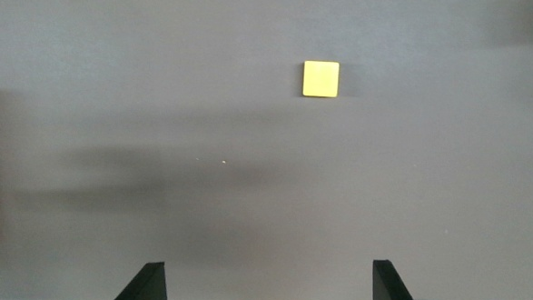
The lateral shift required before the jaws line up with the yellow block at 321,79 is 56 mm to the right.
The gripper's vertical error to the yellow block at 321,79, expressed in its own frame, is 105 mm up.
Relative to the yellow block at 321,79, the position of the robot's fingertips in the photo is lower.
